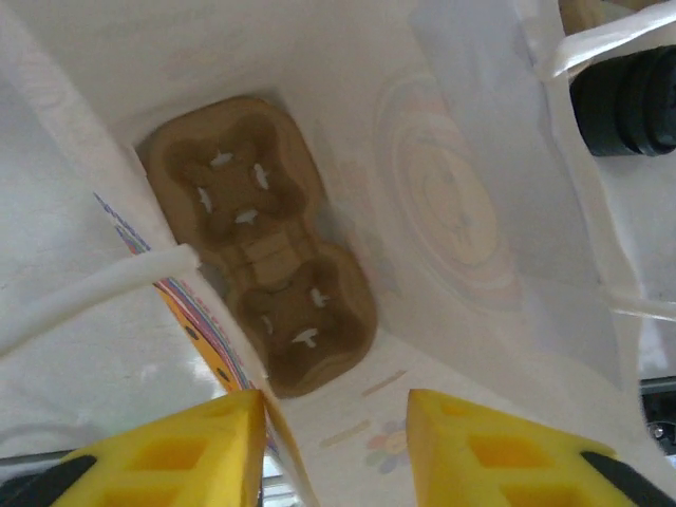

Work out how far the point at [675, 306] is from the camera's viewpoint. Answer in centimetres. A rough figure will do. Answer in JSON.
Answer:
{"value_cm": 44}
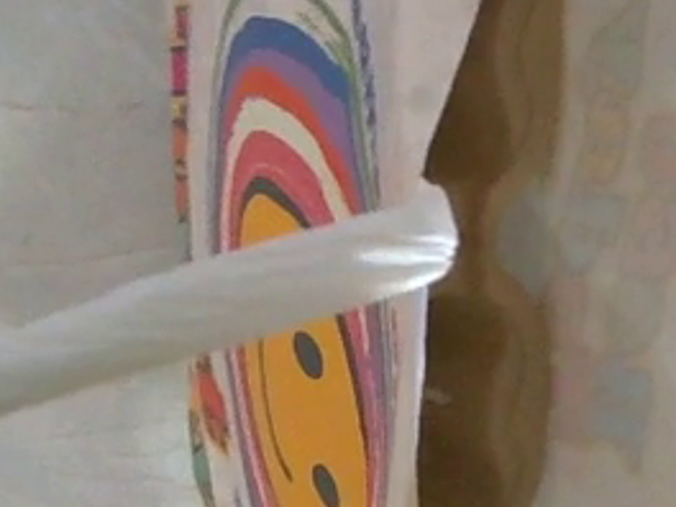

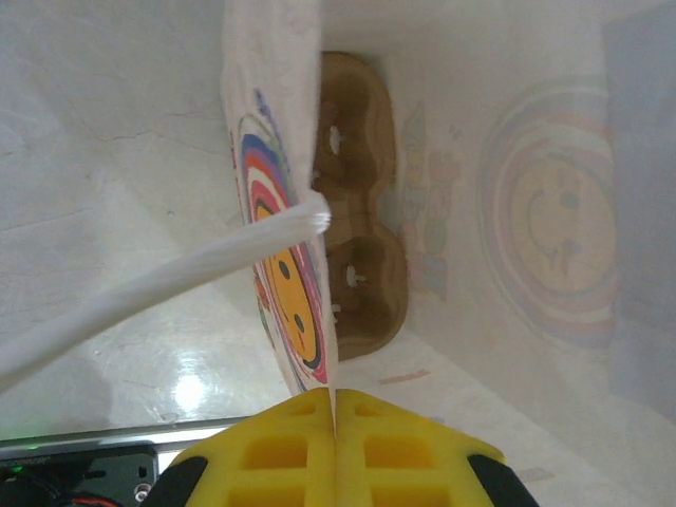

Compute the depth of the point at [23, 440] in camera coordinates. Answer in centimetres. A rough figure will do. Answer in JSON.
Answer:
{"value_cm": 32}
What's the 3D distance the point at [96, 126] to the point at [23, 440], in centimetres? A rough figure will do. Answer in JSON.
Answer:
{"value_cm": 25}
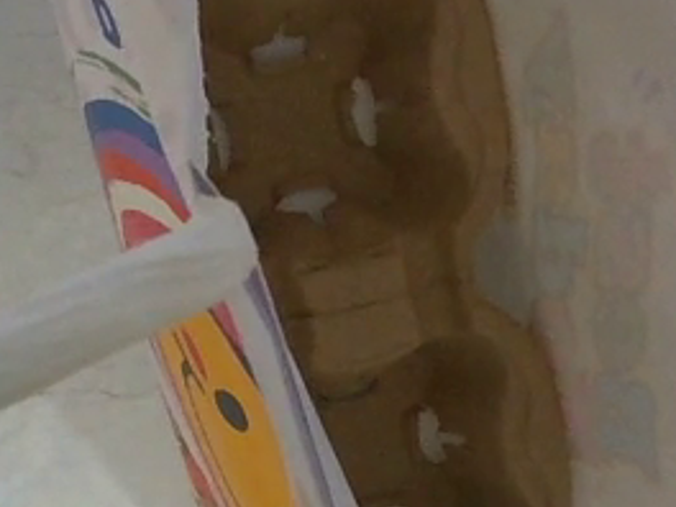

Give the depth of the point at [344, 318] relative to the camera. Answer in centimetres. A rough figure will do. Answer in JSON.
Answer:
{"value_cm": 26}
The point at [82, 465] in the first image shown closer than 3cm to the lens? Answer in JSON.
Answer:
{"value": false}
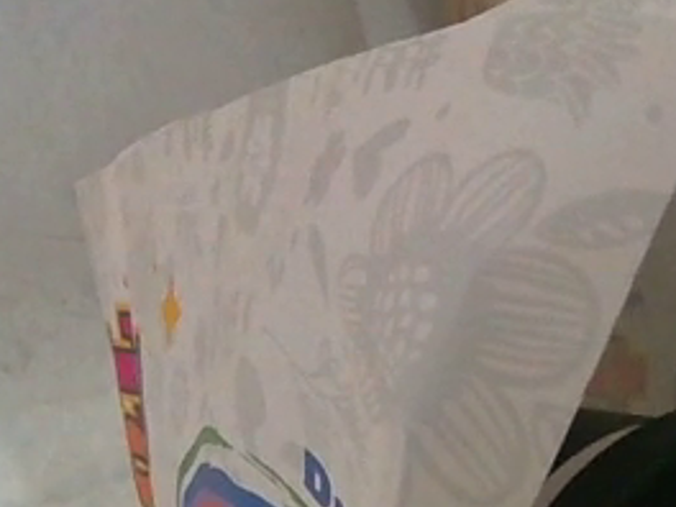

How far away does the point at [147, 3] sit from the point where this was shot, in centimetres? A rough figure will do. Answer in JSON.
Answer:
{"value_cm": 32}
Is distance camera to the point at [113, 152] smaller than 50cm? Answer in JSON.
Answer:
{"value": true}
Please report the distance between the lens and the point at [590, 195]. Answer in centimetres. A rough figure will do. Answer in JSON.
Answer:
{"value_cm": 8}
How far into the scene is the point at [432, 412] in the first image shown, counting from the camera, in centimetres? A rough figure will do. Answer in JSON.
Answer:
{"value_cm": 8}
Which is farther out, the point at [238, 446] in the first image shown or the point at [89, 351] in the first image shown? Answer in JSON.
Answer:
{"value": "point at [89, 351] in the first image shown"}
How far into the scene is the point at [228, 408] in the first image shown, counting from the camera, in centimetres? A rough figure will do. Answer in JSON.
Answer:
{"value_cm": 8}
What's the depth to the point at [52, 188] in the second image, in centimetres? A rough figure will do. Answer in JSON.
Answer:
{"value_cm": 35}
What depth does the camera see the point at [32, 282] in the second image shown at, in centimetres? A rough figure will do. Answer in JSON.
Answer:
{"value_cm": 35}
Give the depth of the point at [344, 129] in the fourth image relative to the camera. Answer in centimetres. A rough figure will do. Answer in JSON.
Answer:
{"value_cm": 29}
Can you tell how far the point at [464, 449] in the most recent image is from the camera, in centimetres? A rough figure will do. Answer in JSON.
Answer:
{"value_cm": 8}
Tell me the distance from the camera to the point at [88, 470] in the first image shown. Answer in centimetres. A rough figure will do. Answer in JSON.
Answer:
{"value_cm": 6}
